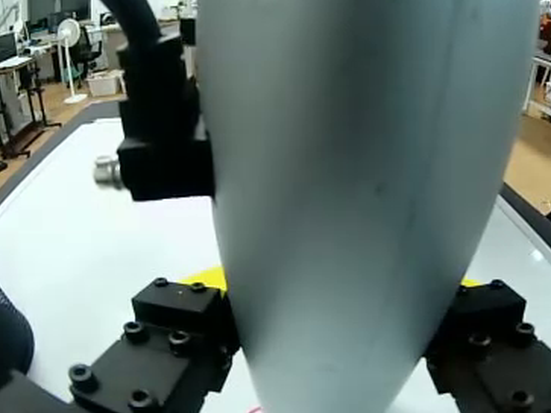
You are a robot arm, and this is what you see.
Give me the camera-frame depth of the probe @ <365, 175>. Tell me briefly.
Looks like 0.044 m.
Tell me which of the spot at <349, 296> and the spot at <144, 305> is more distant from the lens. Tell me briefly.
The more distant is the spot at <144, 305>.
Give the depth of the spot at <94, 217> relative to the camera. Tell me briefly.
The depth is 0.286 m.
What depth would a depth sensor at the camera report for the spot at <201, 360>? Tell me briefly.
0.073 m.
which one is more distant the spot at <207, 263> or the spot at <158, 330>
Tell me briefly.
The spot at <207, 263>, it's more distant.
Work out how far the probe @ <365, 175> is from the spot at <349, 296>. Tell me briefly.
That's roughly 0.026 m.
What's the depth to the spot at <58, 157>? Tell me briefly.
0.391 m, roughly.
